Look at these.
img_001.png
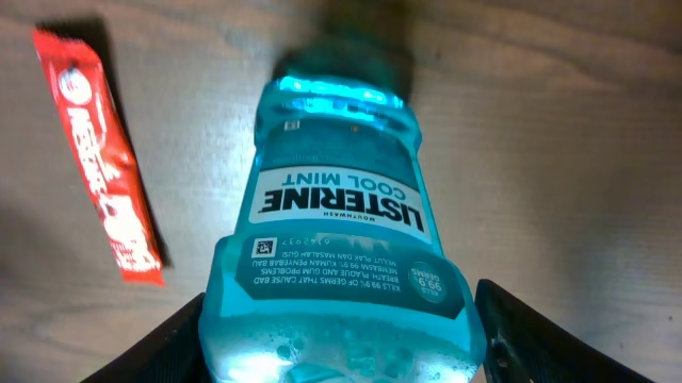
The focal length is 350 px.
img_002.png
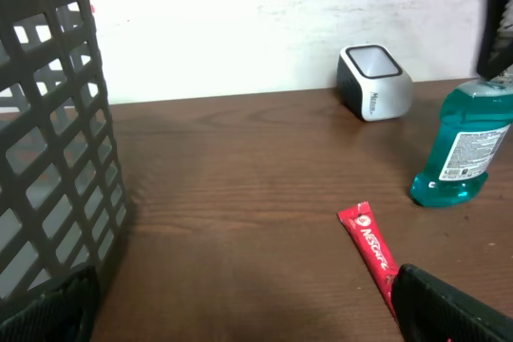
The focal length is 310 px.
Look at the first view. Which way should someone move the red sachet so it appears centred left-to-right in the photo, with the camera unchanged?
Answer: right
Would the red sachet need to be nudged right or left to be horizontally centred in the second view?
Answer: left
